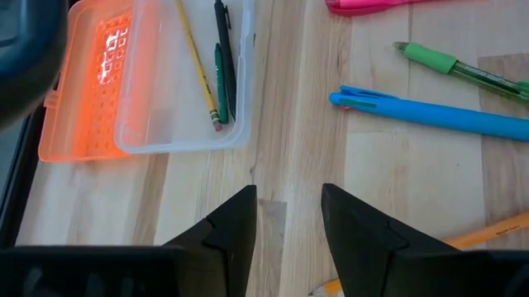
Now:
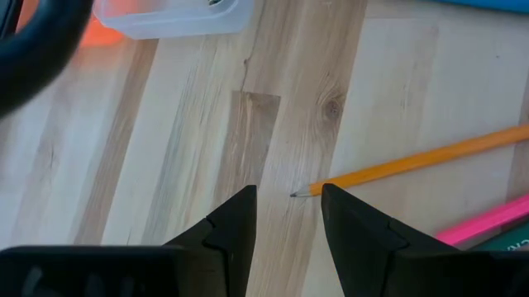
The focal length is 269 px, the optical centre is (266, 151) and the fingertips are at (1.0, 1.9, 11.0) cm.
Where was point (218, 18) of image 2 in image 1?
[225, 143]
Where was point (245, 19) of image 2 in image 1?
[247, 137]
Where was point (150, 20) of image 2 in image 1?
[164, 147]
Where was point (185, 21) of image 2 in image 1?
[196, 146]
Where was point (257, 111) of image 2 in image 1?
[268, 217]
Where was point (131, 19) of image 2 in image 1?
[150, 148]
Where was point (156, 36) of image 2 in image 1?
[167, 151]
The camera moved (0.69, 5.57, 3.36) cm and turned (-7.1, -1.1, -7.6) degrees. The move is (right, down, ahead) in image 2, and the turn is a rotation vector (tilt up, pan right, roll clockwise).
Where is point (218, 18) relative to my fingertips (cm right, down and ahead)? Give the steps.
In image 1: (225, 143)
Lens distortion: small
With the camera's turn undone = (225, 143) rotated by (7.1, 1.1, 7.6) degrees = (233, 104)
Shift in y = 104 - 18 = 86 px
Pixels from centre = 104 - 151 = -47 px
Depth = (focal length * move down - pixels from centre * move ahead) / shift = (269 * 5.57 - (-47) * 3.36) / 86 = (1498.33 - (-157.92)) / 86 = 1656.25 / 86 = 19.3 cm
Right of the camera ~ -3.5 cm
Down from the camera ~ -9.7 cm
Offset = (right, down, depth) - fingertips = (-3.5, -9.7, 19.3) - (1.0, 1.9, 11.0) = (-4.5, -11.6, 8.3) cm
Would the fingertips close on that exact spot? no
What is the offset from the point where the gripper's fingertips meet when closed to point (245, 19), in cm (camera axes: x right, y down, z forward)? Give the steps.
In image 1: (247, 137)
Lens distortion: small
With the camera's turn undone = (247, 137) rotated by (7.1, 1.1, 7.6) degrees = (256, 101)
Shift in y = 101 - 19 = 82 px
Pixels from centre = 101 - 151 = -50 px
Depth = (focal length * move down - pixels from centre * move ahead) / shift = (269 * 5.57 - (-50) * 3.36) / 82 = (1498.33 - (-168)) / 82 = 1666.33 / 82 = 20.3 cm
Right of the camera ~ -1.6 cm
Down from the camera ~ -10.2 cm
Offset = (right, down, depth) - fingertips = (-1.6, -10.2, 20.3) - (1.0, 1.9, 11.0) = (-2.6, -12.1, 9.3) cm
Would the fingertips close on that exact spot? no
